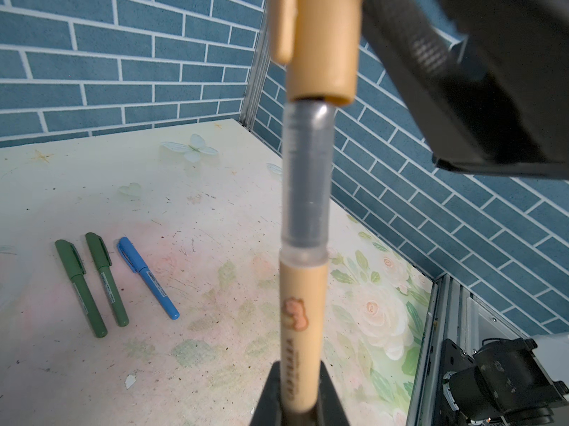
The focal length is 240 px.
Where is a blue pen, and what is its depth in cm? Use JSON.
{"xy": [126, 249], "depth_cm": 33.5}
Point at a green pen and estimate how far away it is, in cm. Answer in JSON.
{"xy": [67, 250], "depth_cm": 30.5}
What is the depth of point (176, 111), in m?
0.570
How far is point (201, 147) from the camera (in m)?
0.567
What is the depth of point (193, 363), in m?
0.290
